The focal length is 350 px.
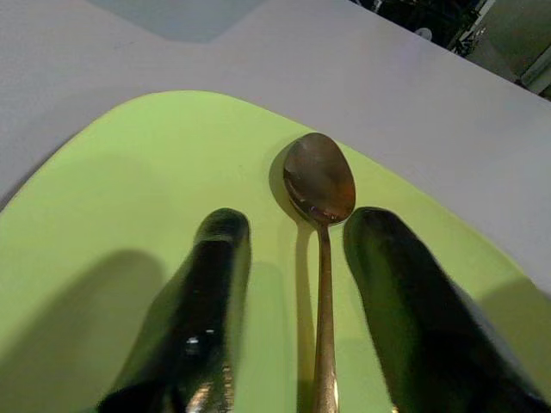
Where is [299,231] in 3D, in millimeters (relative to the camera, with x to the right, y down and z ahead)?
(11, 13, 162)

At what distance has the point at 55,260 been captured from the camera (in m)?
0.11

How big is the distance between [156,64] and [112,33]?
0.04m

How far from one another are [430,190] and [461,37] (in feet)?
2.63

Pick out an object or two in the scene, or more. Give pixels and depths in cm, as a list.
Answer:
- brass spoon (320, 176): 18.4 cm

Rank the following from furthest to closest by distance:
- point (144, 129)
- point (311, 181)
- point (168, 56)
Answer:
point (168, 56) → point (311, 181) → point (144, 129)

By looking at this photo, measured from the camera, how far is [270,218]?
0.16m

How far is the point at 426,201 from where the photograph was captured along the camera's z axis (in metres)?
0.20

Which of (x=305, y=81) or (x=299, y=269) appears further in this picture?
(x=305, y=81)

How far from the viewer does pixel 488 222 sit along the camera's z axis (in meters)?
0.23

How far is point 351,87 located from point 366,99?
18 mm

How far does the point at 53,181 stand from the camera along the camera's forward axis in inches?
4.80

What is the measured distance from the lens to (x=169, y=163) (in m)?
0.15

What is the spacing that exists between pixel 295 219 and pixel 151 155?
0.07m

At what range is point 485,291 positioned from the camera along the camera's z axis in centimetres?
17.3

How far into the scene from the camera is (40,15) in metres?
0.21

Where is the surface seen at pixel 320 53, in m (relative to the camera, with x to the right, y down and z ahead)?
(0.044, -0.144, 0.335)

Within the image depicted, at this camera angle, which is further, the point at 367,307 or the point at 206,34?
the point at 206,34
